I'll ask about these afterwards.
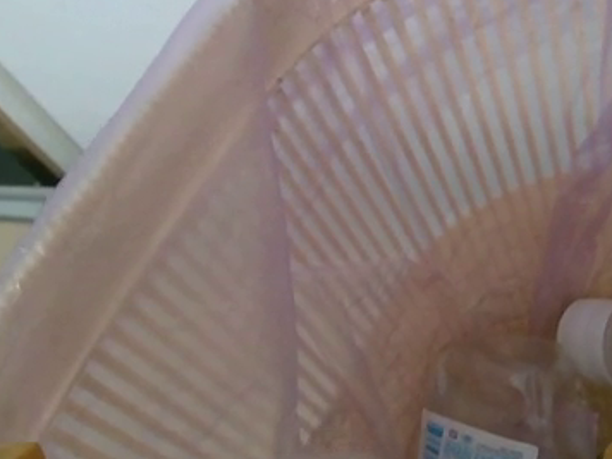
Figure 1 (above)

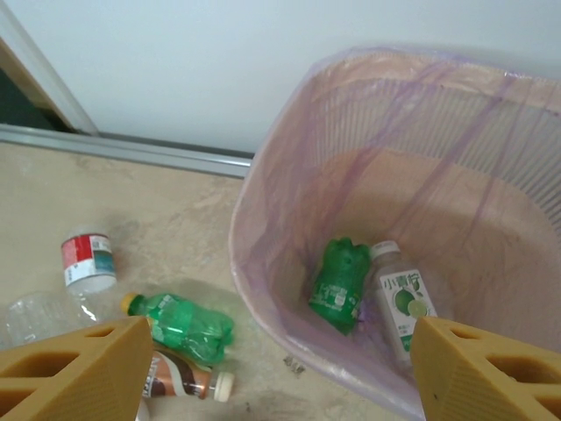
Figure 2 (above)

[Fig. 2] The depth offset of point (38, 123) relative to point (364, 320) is 304mm.
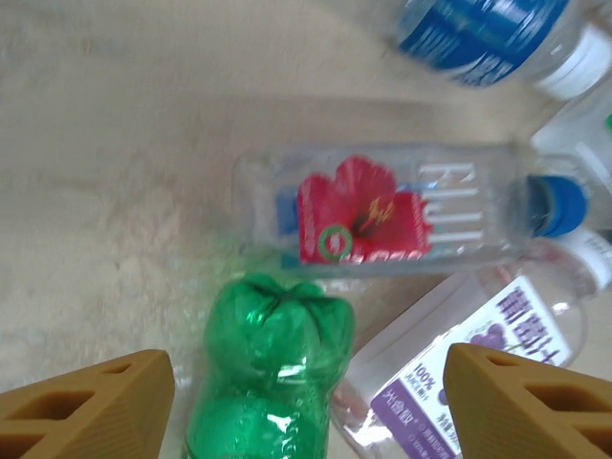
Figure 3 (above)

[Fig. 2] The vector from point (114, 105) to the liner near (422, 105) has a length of 607mm.
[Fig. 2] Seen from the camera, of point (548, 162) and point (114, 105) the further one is point (114, 105).
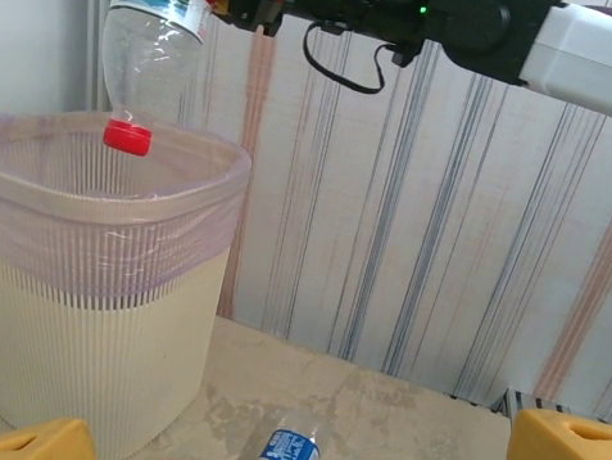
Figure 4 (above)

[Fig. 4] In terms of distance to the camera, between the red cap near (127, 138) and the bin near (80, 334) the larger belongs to the bin.
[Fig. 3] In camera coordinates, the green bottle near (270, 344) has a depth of 141mm.
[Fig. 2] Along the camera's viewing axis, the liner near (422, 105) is 293mm out.
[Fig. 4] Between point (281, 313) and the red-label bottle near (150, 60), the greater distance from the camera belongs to point (281, 313).
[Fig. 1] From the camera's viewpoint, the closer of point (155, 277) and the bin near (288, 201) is point (155, 277).
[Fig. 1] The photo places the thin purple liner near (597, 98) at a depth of 182mm.
